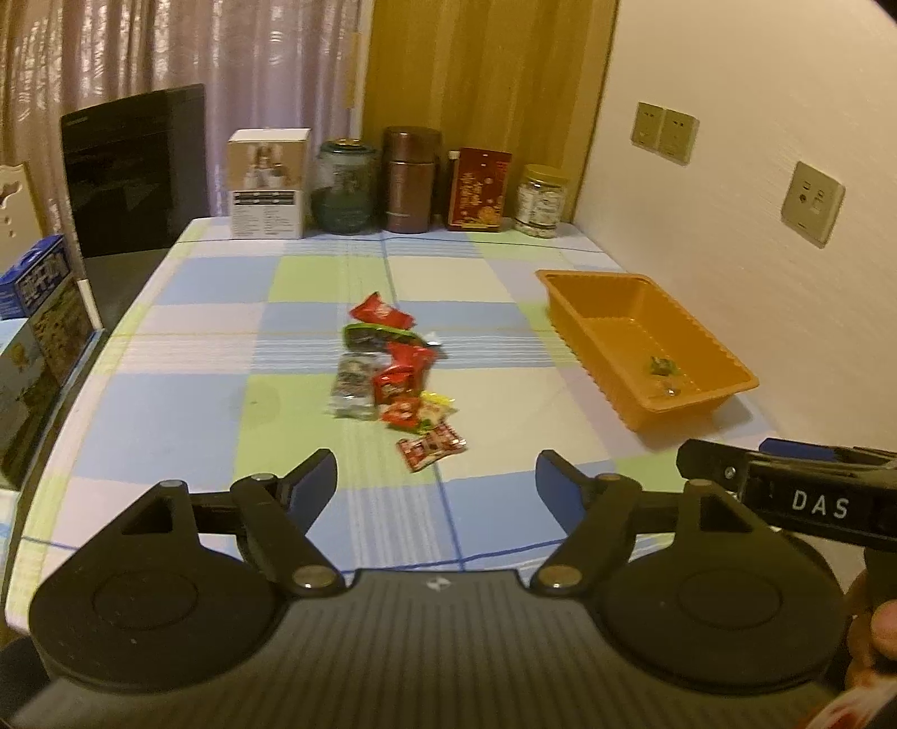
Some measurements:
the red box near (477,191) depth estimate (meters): 0.753
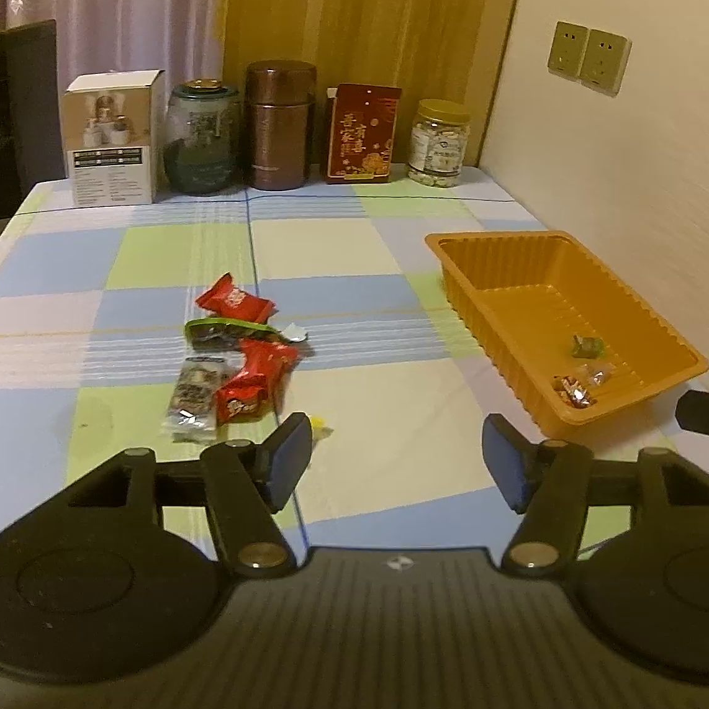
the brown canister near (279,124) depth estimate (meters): 0.638
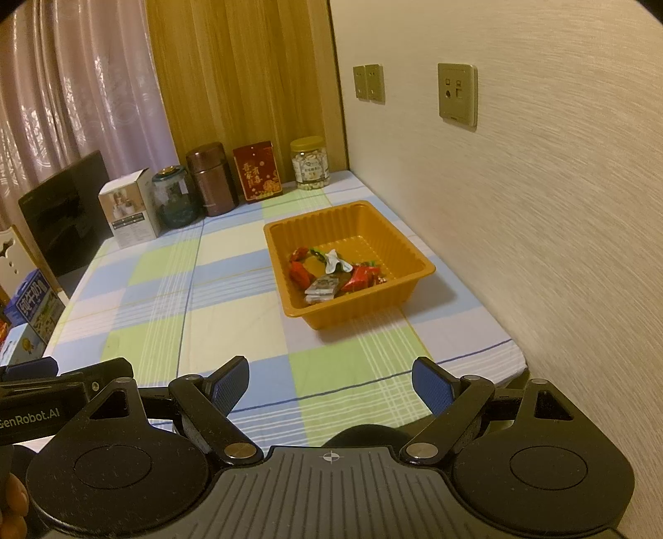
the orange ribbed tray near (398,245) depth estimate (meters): 0.490
